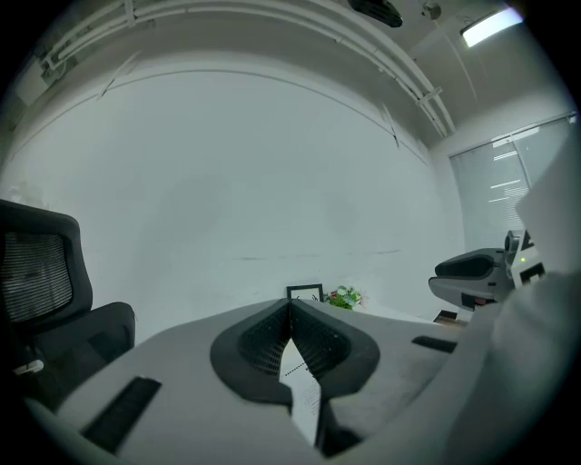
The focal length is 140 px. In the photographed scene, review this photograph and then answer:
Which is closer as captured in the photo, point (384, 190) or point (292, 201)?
point (292, 201)

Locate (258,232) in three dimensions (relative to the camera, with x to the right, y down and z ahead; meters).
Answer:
(-0.121, 0.002, 0.517)

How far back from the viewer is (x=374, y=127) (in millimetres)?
882

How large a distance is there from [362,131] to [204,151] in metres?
1.039

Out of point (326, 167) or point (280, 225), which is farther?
point (326, 167)

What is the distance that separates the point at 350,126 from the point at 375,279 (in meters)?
1.010

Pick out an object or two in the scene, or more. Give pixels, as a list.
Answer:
- book (305, 390)

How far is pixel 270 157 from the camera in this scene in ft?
1.831

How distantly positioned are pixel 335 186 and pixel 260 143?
41.1 cm

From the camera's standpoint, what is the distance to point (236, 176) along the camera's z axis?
507 mm

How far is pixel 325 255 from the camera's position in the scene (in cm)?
59.7

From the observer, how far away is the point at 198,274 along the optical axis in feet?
1.415

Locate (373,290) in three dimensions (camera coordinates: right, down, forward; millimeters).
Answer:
(476, 329, 676)

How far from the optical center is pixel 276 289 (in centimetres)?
51.3

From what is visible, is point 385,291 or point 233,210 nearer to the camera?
point 233,210

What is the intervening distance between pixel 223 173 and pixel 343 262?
658mm

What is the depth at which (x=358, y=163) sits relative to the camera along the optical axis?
29.04 inches

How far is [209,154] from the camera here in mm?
474
